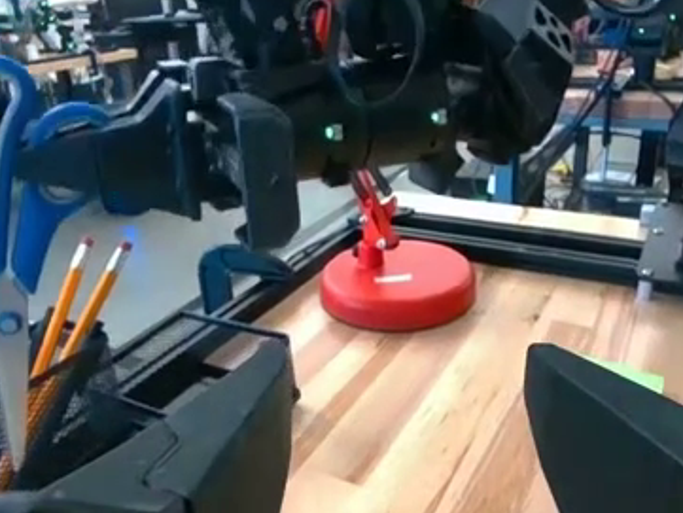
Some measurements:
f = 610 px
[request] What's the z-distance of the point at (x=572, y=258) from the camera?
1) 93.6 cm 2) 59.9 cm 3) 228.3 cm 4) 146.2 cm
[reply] 2)
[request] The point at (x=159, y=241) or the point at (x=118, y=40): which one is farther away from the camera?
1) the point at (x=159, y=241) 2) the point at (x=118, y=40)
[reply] 2)
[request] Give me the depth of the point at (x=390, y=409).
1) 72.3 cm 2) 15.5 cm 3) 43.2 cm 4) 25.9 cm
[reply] 3)
